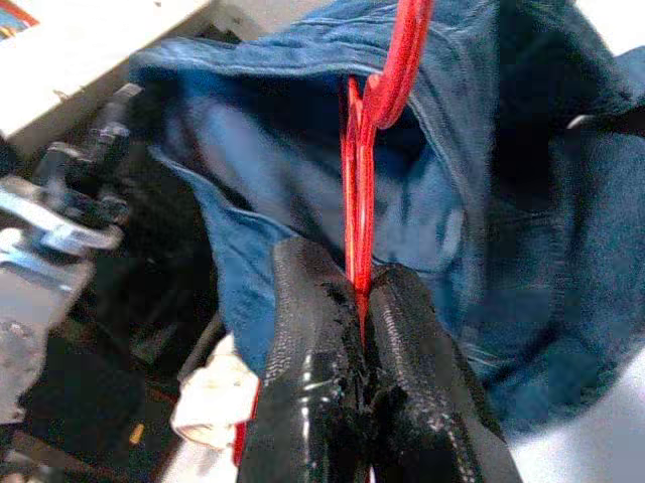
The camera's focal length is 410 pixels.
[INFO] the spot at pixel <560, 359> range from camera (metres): 0.212
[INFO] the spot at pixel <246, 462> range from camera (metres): 0.054
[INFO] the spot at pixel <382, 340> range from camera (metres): 0.065
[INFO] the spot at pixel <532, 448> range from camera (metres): 0.205
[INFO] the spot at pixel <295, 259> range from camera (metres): 0.079
